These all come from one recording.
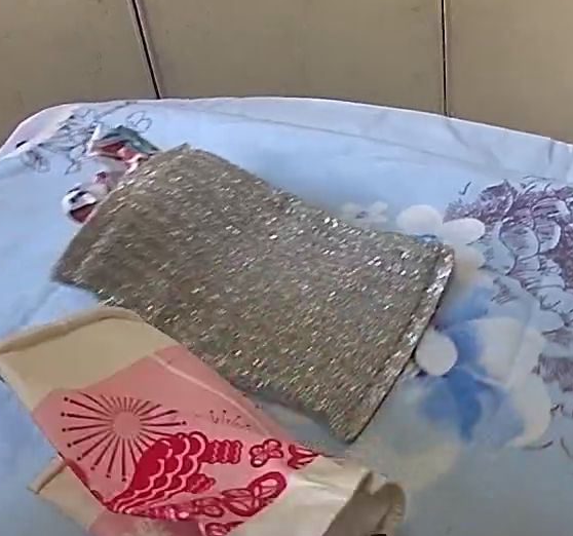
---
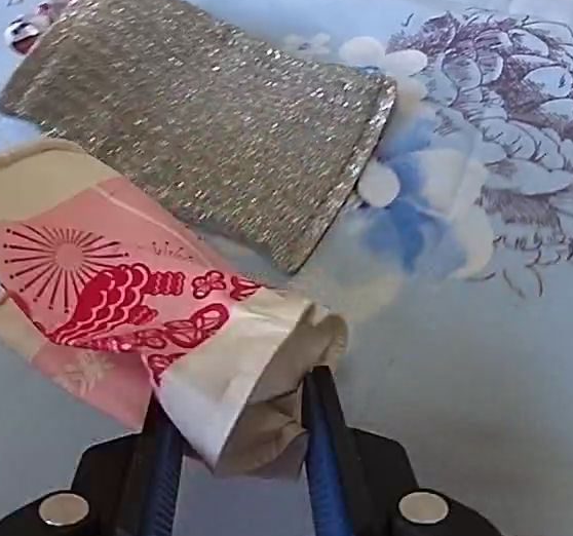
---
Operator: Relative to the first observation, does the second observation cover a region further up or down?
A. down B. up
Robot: A. down
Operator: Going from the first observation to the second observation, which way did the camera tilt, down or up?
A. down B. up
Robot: A. down
